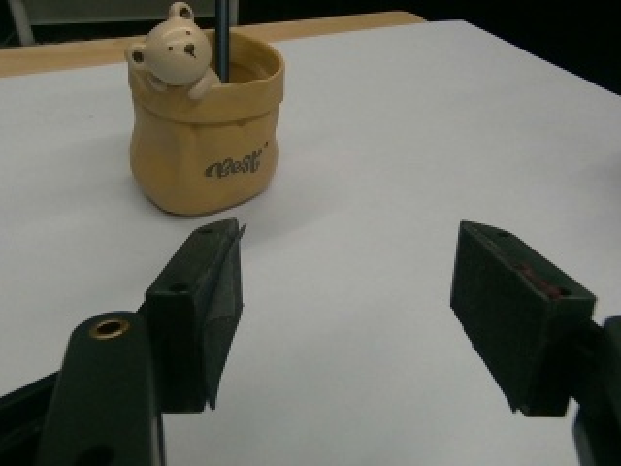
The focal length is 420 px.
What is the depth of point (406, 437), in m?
0.17
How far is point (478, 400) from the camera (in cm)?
18.7
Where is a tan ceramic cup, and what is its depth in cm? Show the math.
Position in the image: (202, 144)
Endpoints: (133, 125), (275, 121)
Span in pixels = sqrt((275 - 133)^2 + (125 - 121)^2) = 142 px
Physical span ≈ 7.4 cm
Distance from the camera = focal length * physical span / span in pixels = 420 * 7.4 / 142 = 21.9 cm
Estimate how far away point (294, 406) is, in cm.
17.1
